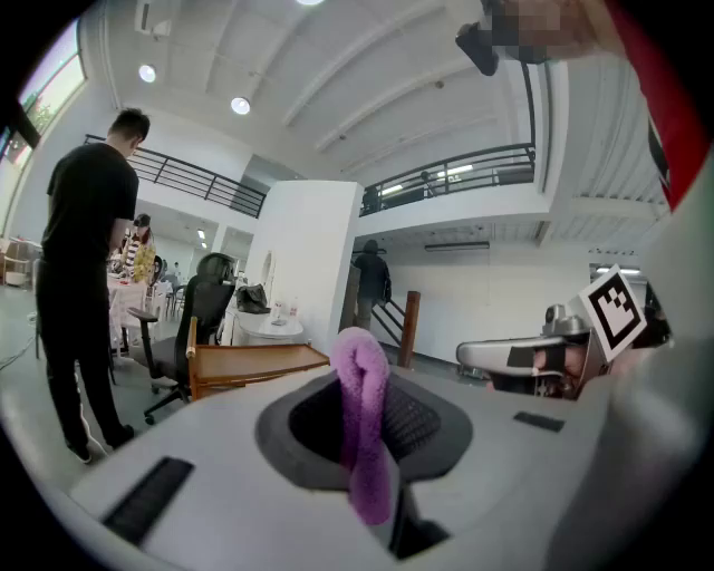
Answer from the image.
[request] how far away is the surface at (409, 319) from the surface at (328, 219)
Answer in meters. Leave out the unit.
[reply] 1.59
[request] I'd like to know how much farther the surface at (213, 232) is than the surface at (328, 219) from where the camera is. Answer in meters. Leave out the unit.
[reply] 1.79
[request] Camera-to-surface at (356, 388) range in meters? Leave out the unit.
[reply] 0.08
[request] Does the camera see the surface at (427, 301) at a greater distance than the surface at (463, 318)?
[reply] Yes.
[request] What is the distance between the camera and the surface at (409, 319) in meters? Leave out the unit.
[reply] 2.15
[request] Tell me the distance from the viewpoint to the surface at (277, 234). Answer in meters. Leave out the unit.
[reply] 2.36
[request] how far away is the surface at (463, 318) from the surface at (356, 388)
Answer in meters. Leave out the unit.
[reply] 3.43
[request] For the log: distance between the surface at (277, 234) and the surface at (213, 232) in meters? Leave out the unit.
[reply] 2.48
